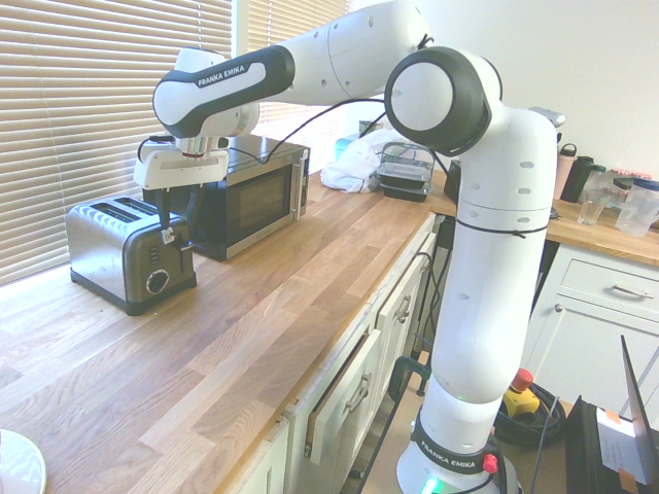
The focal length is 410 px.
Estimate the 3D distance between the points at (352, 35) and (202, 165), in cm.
44.4
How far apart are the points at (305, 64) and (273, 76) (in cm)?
4.5
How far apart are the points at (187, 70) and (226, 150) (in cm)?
18.4
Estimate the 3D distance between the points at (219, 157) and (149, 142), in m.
0.16
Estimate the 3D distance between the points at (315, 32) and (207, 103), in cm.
18.2
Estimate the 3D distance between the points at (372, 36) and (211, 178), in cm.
49.4
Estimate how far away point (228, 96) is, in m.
0.57
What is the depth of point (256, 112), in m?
0.71
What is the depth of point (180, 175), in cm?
79.7
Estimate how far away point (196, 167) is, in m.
0.82
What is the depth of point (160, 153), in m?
0.73
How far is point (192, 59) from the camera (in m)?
0.69
